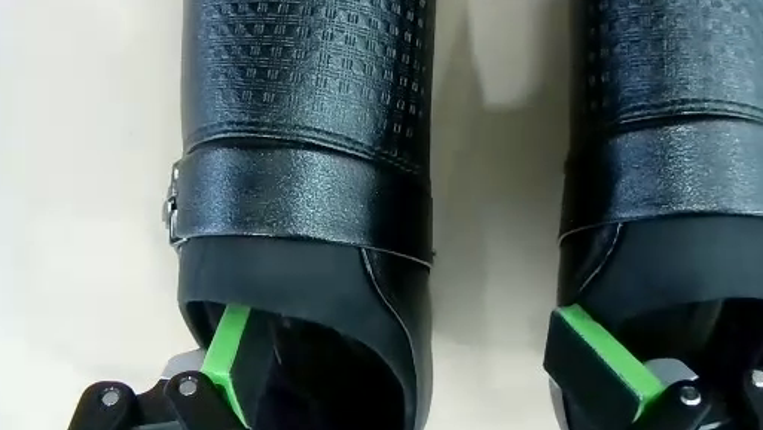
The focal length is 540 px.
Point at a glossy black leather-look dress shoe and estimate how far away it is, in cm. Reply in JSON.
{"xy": [302, 204], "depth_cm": 12.8}
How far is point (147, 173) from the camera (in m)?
0.225
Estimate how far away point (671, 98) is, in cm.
11.7
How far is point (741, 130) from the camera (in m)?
0.111
